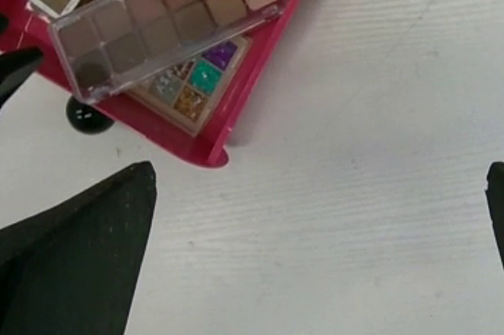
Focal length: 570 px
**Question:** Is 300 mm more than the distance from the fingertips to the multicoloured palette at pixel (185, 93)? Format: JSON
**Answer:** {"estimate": true}

